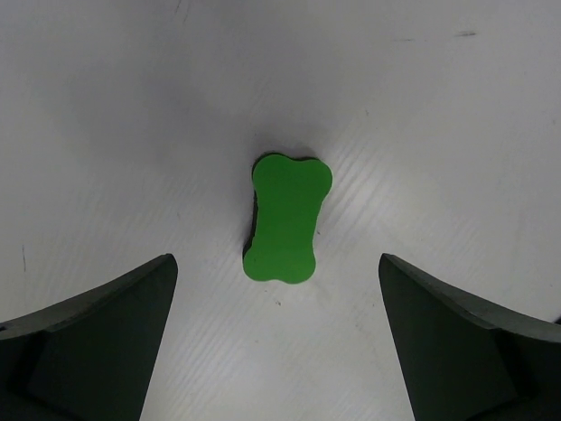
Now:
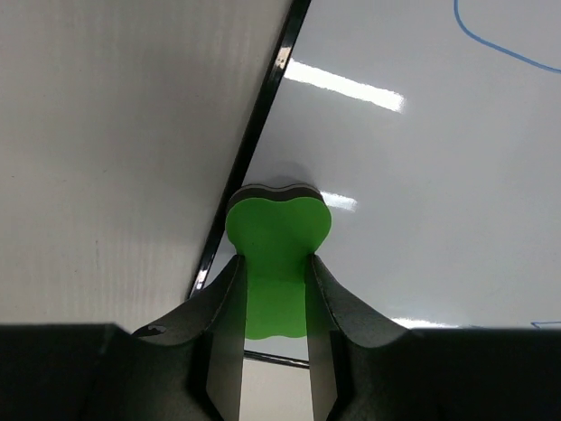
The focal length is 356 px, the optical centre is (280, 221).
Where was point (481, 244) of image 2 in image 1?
out of view
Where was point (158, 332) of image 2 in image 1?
on the gripper
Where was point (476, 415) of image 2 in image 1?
on the gripper
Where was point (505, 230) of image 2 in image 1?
out of view
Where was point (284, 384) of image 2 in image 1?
out of view
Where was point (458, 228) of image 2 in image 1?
out of view
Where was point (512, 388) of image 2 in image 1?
on the gripper
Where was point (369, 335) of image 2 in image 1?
on the gripper
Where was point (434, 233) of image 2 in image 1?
out of view
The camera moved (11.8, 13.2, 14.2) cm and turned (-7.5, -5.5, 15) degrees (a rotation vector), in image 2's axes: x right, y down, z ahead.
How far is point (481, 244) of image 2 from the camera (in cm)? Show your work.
In image 1: out of view, so can't triangulate
Estimated depth ≈ 17.8 cm
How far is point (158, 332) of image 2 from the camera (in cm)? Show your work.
In image 1: it moves with the camera, so can't triangulate
Estimated depth ≈ 7.1 cm
